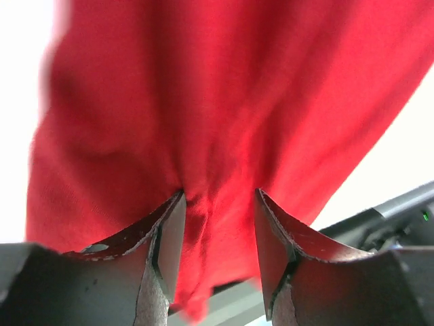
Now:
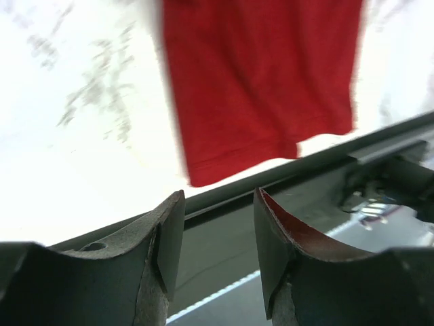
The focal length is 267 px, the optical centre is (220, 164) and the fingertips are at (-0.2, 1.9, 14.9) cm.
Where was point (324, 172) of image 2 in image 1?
[343, 231]
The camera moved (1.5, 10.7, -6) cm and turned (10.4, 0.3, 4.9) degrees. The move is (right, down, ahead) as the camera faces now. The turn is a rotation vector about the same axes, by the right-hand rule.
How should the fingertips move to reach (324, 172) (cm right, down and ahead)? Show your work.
Same point in image 1: (343, 231)
Lens distortion: small
Corrected for the turn = (343, 231) rotated by (-10.4, -0.3, -4.9) degrees = (357, 274)
Parallax in y = 274 - 172 = 102 px
Pixels from centre = 274 - 164 = 110 px
Depth = (focal length * move down - pixels from centre * move ahead) / parallax = (267 * 10.7 - 110 * (-6)) / 102 = (2856.9 - (-660)) / 102 = 3516.9 / 102 = 34.5 cm
Right of the camera = (x - centre x) * depth / focal length = (324 - 220) * 34.5 / 267 = 13.4 cm
Down from the camera = (y - centre y) * depth / focal length = (172 - 164) * 34.5 / 267 = 1.0 cm
Offset = (right, down, depth) - fingertips = (13.4, 1.0, 34.5) - (-0.2, 1.9, 14.9) = (13.6, -0.9, 19.6) cm
If I closed now, would that point be between the fingertips? no
